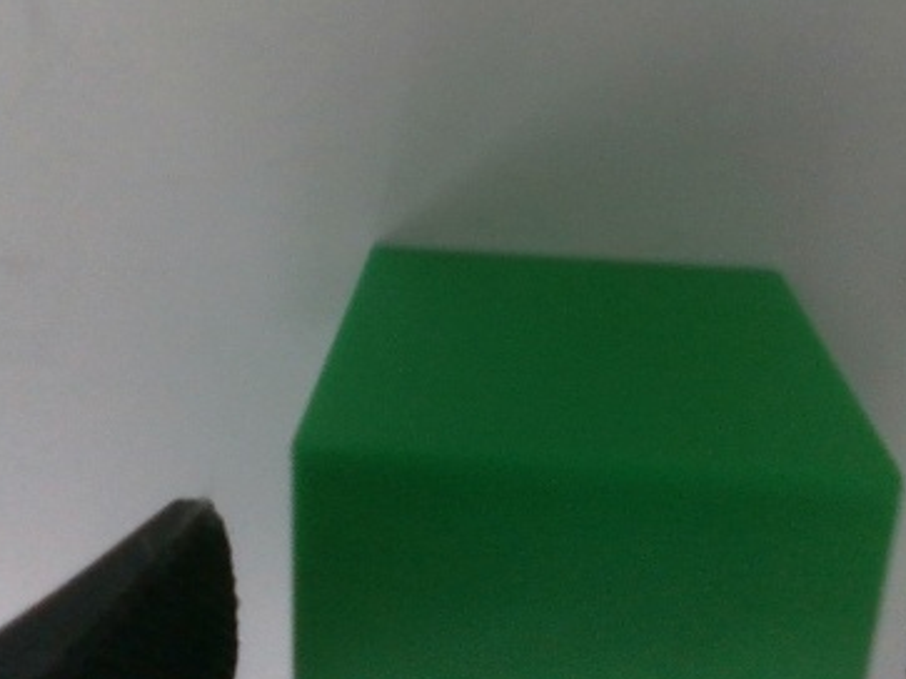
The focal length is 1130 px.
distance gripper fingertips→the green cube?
It's 0.032 m.

